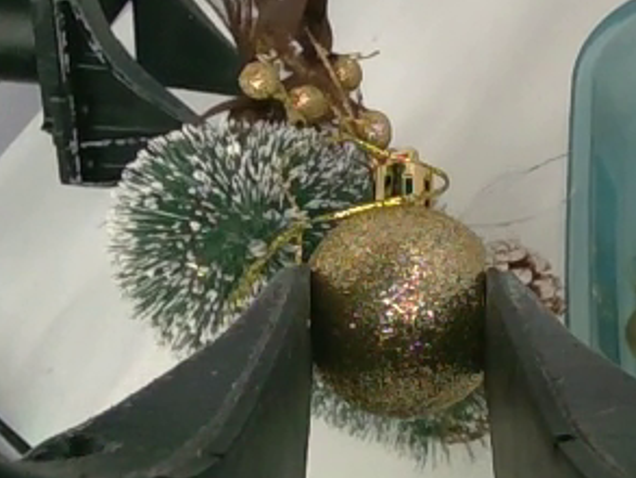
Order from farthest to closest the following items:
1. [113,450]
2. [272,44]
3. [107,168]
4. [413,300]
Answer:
[107,168] > [272,44] > [413,300] > [113,450]

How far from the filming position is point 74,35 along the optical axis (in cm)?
38.2

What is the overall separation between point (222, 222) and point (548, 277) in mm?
370

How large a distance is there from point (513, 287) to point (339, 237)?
0.105 ft

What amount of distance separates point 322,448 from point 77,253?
30.2cm

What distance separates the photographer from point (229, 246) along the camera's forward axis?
0.215m

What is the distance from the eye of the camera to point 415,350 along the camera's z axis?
0.442ft

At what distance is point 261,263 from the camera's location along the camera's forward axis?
0.215 metres

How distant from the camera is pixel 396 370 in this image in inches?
5.34

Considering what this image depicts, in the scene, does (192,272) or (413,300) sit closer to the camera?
(413,300)

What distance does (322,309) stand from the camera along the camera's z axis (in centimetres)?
14.0

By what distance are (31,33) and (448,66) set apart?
360 mm

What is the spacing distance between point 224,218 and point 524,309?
0.112 m

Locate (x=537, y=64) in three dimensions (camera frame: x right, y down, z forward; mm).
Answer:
(171, -137, 643)

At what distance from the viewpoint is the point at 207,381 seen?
9.7 cm

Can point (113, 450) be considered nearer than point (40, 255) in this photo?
Yes

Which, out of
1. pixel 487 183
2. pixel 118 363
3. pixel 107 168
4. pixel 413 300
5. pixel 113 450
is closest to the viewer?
pixel 113 450

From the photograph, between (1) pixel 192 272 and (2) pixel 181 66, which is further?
(2) pixel 181 66

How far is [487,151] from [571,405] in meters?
0.554

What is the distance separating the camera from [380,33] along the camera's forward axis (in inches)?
28.69

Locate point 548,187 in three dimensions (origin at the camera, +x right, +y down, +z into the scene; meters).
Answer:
(0.163, -0.036, 0.586)

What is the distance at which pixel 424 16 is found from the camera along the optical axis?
717 millimetres

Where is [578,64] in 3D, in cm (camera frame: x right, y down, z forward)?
(16.7, -11.2, 52.7)
